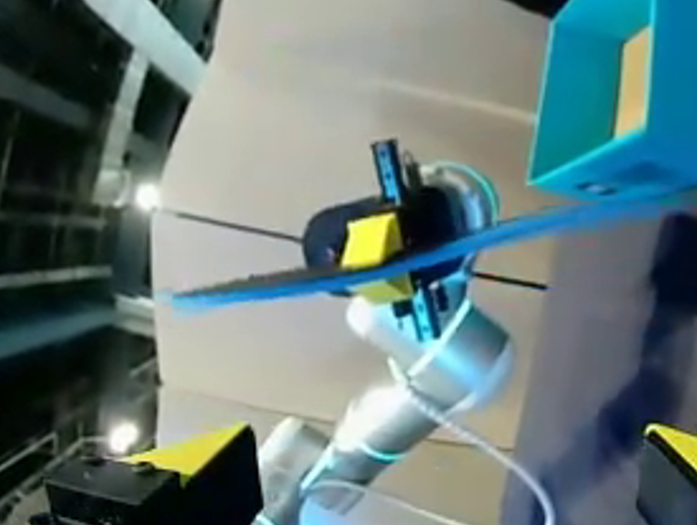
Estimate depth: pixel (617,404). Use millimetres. About 638 mm
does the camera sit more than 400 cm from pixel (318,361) No
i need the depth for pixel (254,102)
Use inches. About 74.5 in
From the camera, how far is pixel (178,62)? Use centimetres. About 578.8 cm
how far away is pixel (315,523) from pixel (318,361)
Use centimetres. About 66.7 cm
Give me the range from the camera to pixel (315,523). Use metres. About 1.952 m
